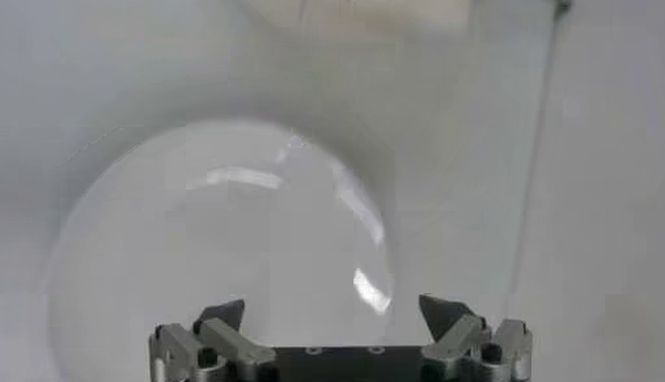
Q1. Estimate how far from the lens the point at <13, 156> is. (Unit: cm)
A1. 33.5 cm

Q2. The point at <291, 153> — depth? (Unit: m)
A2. 0.402 m

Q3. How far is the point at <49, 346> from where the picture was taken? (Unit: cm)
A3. 32.4 cm

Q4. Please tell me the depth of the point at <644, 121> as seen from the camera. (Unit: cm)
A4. 46.3 cm

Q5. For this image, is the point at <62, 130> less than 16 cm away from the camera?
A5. no

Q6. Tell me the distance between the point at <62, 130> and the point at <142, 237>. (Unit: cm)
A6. 11.0 cm

